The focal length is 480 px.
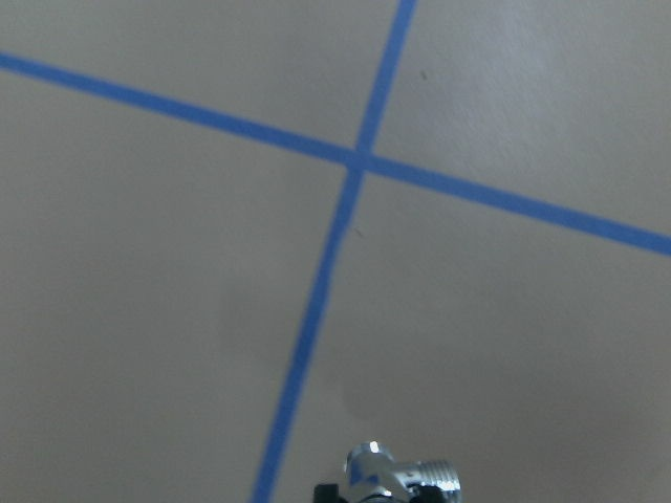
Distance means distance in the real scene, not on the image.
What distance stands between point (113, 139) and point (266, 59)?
0.331ft

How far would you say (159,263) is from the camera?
268mm

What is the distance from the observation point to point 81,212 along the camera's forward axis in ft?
0.90

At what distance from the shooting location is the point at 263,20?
11.33 inches

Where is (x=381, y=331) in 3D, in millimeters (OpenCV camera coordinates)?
(24, 43, 255)

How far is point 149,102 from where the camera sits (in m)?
0.28

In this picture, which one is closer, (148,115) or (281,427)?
(281,427)

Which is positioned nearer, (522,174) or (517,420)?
(517,420)

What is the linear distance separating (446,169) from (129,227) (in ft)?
0.59

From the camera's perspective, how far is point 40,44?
0.29m

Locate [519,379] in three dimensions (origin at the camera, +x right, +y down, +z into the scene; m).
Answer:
(0.094, 0.066, 0.247)

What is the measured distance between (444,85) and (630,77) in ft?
0.34

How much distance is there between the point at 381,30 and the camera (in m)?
0.28

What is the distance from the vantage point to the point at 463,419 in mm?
245

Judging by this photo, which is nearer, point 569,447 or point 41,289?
point 569,447

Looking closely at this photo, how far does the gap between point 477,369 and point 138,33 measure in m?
0.28

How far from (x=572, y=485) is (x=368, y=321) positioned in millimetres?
128

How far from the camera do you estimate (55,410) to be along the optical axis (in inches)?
10.22

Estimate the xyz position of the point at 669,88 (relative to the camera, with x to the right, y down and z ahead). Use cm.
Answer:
(18.5, -8.9, 26.6)

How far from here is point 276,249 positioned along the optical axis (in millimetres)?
265

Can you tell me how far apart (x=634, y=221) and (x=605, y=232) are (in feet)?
0.05
